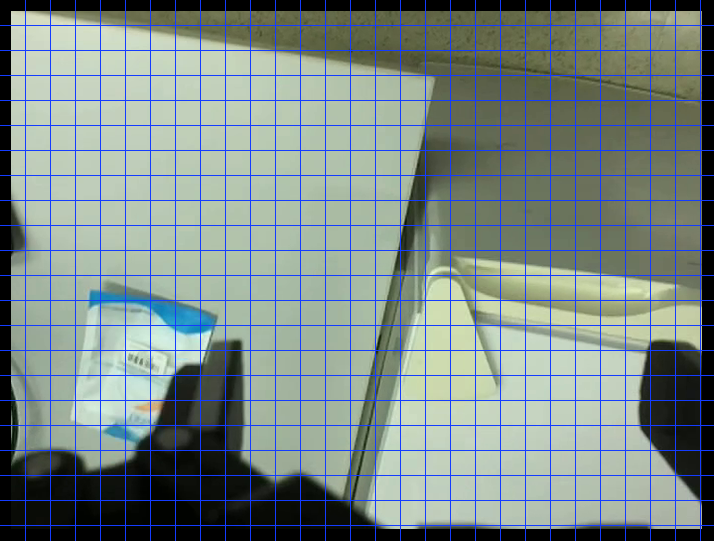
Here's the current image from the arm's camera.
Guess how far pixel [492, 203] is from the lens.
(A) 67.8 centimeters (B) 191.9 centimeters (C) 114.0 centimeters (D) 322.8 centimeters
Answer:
A
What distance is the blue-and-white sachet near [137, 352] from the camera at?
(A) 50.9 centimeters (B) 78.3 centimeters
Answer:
B
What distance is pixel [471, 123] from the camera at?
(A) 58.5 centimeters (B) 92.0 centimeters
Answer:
B
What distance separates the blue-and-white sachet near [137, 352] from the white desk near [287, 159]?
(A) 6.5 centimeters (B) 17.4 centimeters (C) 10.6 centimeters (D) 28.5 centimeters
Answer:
D
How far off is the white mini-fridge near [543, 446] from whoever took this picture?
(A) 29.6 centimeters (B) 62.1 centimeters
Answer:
B
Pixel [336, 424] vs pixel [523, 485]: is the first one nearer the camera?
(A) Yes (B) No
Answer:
B
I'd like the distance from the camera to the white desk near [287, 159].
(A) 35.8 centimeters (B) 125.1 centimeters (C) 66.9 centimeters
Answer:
C
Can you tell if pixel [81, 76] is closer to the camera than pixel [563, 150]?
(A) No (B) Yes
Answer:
B
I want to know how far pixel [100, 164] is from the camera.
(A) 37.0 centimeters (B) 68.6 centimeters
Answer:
B
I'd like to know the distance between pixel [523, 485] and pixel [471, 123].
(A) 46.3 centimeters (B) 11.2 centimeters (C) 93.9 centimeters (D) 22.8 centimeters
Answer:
A
